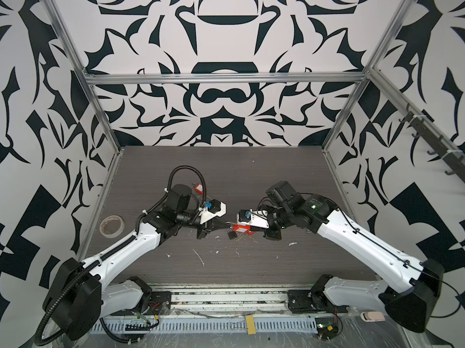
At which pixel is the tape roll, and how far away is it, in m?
(111, 227), 0.932 m
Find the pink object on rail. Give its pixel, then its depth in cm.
(375, 315), 70.5 cm
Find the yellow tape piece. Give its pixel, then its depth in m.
(251, 329), 0.698 m
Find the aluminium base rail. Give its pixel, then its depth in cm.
(164, 311), 73.1 cm
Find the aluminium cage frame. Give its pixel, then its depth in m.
(365, 75), 0.939 m
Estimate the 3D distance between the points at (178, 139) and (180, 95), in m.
0.28
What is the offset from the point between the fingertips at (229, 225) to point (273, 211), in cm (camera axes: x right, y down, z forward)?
12.5, -5.9, -6.7
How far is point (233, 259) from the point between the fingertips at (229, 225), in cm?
21.9
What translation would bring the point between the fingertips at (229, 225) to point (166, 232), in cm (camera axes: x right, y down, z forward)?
-17.6, -1.6, -13.1
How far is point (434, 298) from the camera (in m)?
0.43
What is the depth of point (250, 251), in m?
0.88
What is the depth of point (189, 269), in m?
0.83
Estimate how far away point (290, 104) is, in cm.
109.1
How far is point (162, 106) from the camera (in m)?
1.10
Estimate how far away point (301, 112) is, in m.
1.13
